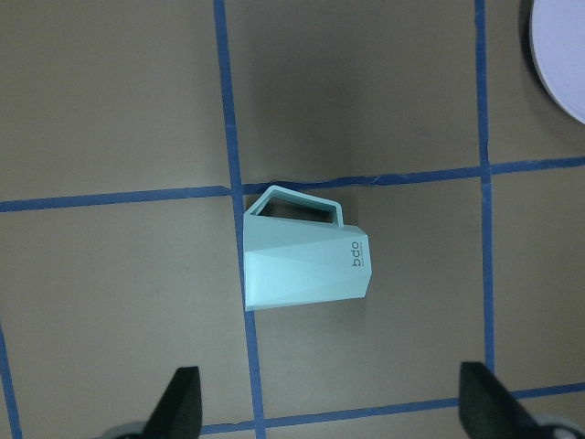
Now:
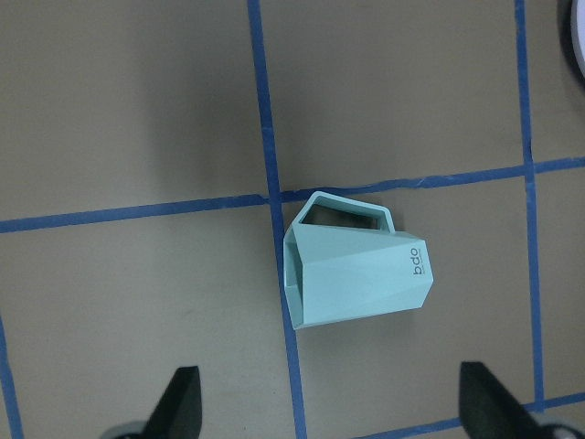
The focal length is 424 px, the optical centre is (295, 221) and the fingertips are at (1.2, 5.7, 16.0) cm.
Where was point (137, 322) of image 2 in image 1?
[112, 298]
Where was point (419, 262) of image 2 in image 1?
[359, 254]
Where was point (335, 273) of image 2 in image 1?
[277, 262]
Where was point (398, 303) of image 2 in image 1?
[339, 292]
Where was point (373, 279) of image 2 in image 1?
[314, 269]
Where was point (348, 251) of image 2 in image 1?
[292, 242]
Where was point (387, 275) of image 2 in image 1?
[325, 266]
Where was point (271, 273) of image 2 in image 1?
[232, 258]
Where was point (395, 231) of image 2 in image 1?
[343, 225]
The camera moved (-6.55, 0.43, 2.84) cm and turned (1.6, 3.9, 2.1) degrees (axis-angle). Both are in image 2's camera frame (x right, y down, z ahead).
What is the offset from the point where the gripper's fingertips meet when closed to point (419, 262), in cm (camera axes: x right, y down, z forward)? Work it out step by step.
Match in image 1: (359, 254)
Lens distortion: small
Corrected for the turn = (359, 254) rotated by (-1.6, -3.9, -2.1) degrees = (331, 264)
Shift in x = 331 - 419 = -88 px
Pixels from centre = 331 - 295 = 36 px
Depth = (focal length · move right - pixels from centre · move ahead) / shift = (424 · (-6.55) - 36 · 2.84) / (-88) = (-2777.2 - 102.24) / (-88) = -2879.44 / (-88) = 32.7 cm
Right of the camera = (x - centre x) · depth / focal length = (419 - 295) · 32.7 / 424 = 9.6 cm
Down from the camera = (y - centre y) · depth / focal length = (262 - 221) · 32.7 / 424 = 3.2 cm
Offset = (right, down, depth) - fingertips = (9.6, 3.2, 32.7) - (1.2, 5.7, 16.0) = (8.4, -2.5, 16.7) cm
Would the fingertips close on that exact spot? no
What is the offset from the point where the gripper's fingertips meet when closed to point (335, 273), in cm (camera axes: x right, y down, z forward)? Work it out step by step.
Match in image 1: (277, 262)
Lens distortion: small
Corrected for the turn = (277, 262) rotated by (-1.6, -3.9, -2.1) degrees = (250, 275)
Shift in x = 250 - 335 = -85 px
Pixels from centre = 250 - 295 = -45 px
Depth = (focal length · move right - pixels from centre · move ahead) / shift = (424 · (-6.55) - (-45) · 2.84) / (-85) = (-2777.2 - (-127.8)) / (-85) = -2649.4 / (-85) = 31.2 cm
Right of the camera = (x - centre x) · depth / focal length = (335 - 295) · 31.2 / 424 = 2.9 cm
Down from the camera = (y - centre y) · depth / focal length = (273 - 221) · 31.2 / 424 = 3.8 cm
Offset = (right, down, depth) - fingertips = (2.9, 3.8, 31.2) - (1.2, 5.7, 16.0) = (1.7, -1.9, 15.2) cm
Would the fingertips close on that exact spot? no
